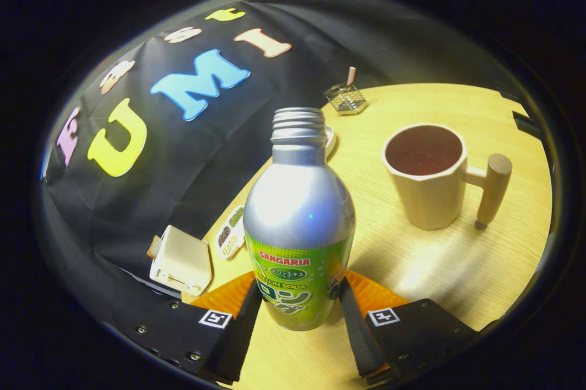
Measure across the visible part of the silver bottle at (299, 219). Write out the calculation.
Physical size ~ 5.6 cm
Opposite edges: (243, 219), (355, 219)
Size in the image = 355 - 243 = 112 px
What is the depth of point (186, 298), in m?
0.375
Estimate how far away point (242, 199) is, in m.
0.556
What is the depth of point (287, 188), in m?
0.078
